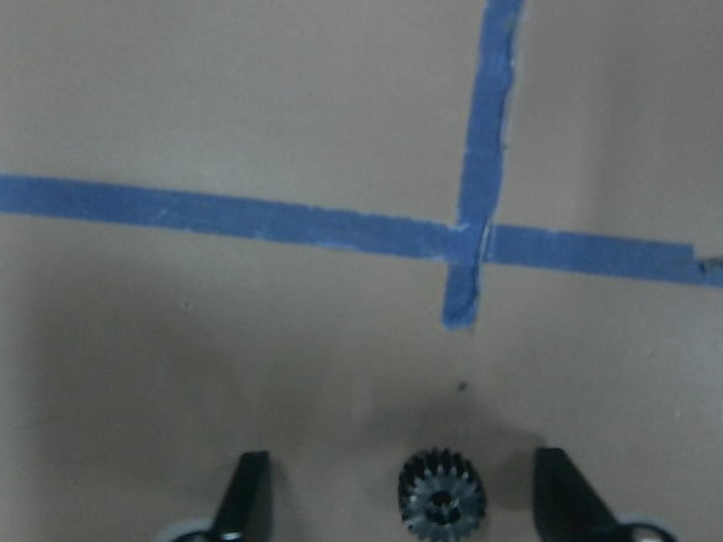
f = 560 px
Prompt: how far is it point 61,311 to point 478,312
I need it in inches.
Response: 4 inches.

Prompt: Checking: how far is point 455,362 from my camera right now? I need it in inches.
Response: 6 inches.

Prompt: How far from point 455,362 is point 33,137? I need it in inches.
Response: 5 inches.

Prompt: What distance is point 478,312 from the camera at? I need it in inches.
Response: 6 inches.

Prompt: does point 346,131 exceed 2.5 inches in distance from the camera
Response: Yep.

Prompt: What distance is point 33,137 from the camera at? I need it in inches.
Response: 5 inches.

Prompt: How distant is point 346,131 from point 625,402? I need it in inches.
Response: 4 inches.

